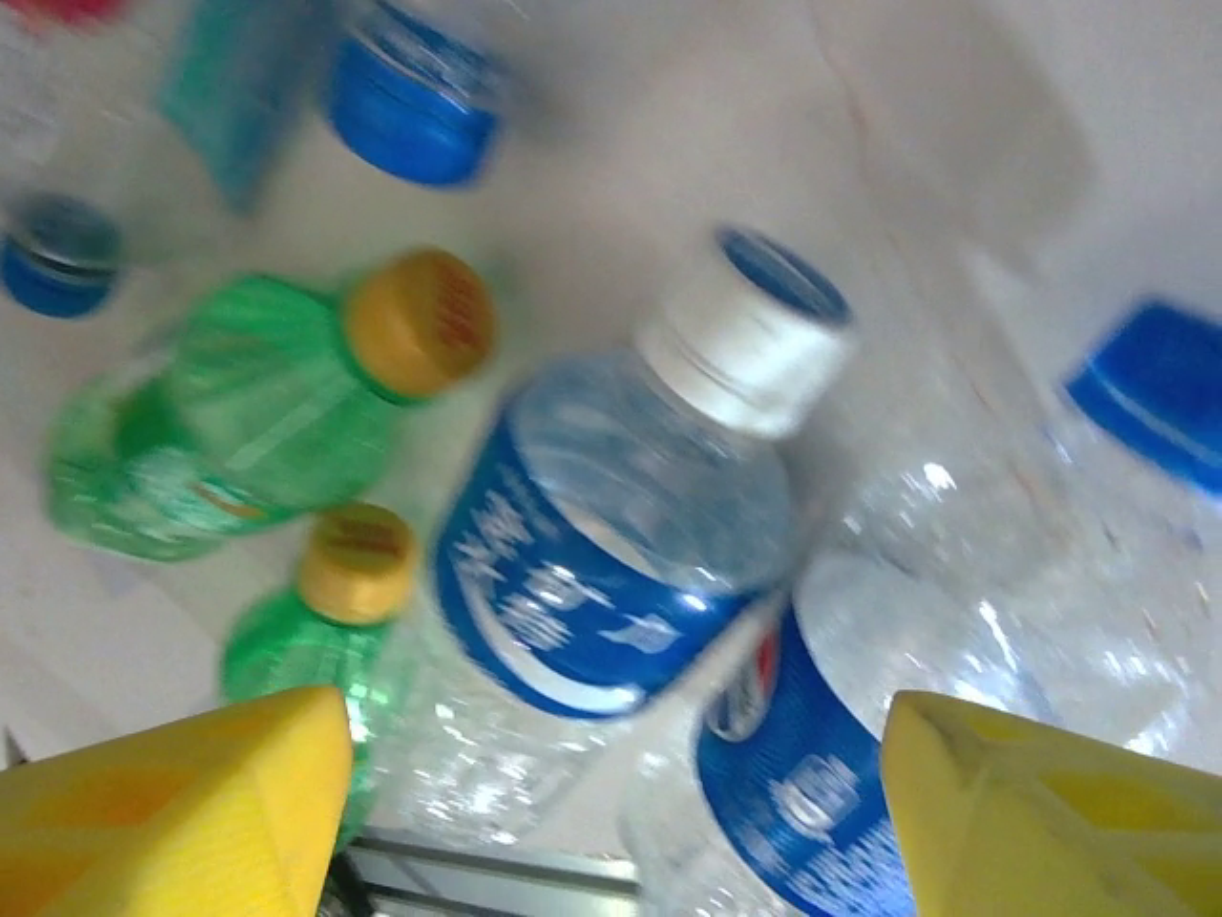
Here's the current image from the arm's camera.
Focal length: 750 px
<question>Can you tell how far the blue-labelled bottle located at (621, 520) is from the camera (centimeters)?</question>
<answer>Roughly 12.4 cm from the viewpoint.</answer>
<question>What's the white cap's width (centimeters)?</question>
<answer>Just about 2.8 cm.</answer>
